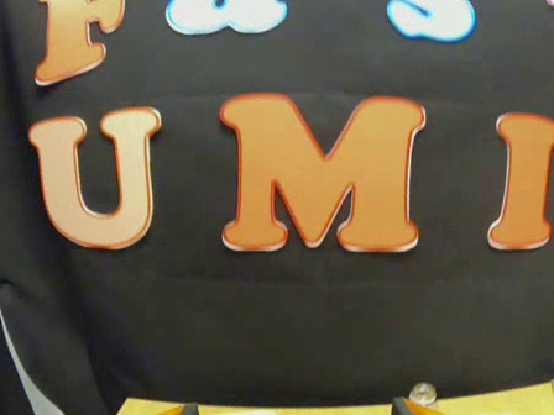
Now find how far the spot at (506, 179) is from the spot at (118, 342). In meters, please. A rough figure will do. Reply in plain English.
The segment joining the spot at (118, 342) and the spot at (506, 179) has a length of 0.94 m.
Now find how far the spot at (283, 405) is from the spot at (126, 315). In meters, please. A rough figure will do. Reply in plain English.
The segment joining the spot at (126, 315) and the spot at (283, 405) has a length of 0.42 m.
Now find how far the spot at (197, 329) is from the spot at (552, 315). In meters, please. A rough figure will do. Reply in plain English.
The segment joining the spot at (552, 315) and the spot at (197, 329) has a length of 0.80 m.
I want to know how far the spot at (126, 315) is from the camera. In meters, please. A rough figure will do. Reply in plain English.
The spot at (126, 315) lies at roughly 0.80 m from the camera.
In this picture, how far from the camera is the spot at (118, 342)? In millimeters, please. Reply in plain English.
Looking through the camera, the spot at (118, 342) is about 825 mm away.
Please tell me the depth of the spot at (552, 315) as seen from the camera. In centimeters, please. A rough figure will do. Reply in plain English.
The spot at (552, 315) lies at roughly 71 cm from the camera.
